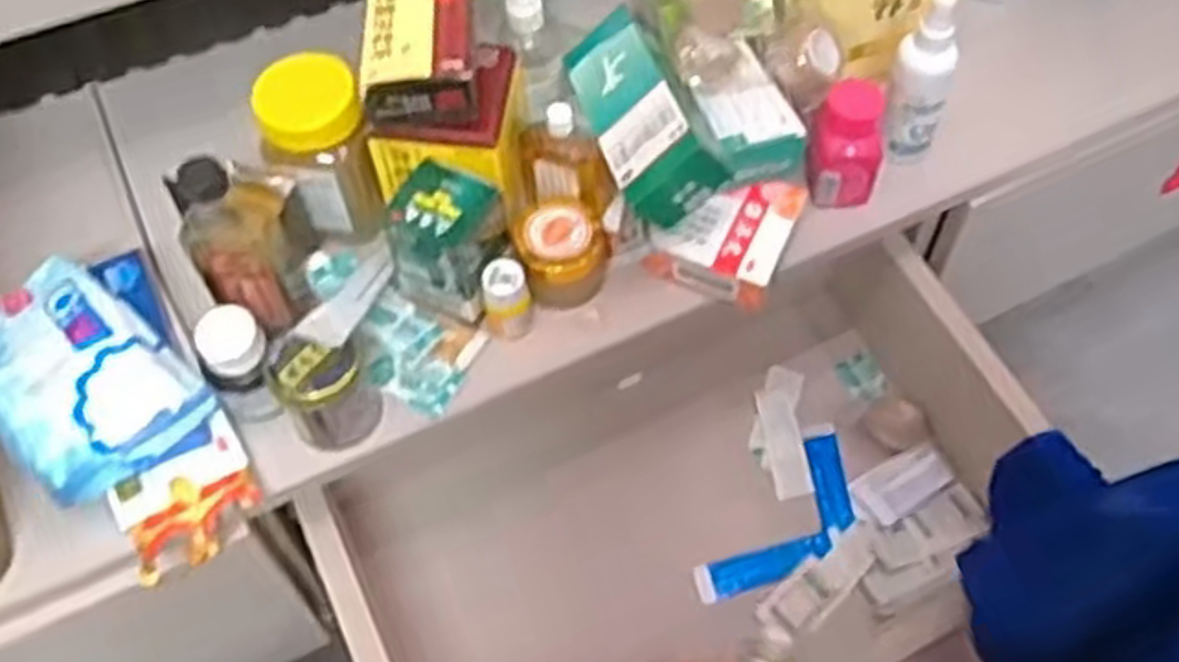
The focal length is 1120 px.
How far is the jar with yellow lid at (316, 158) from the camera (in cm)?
66.0
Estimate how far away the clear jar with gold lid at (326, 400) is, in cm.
61.9
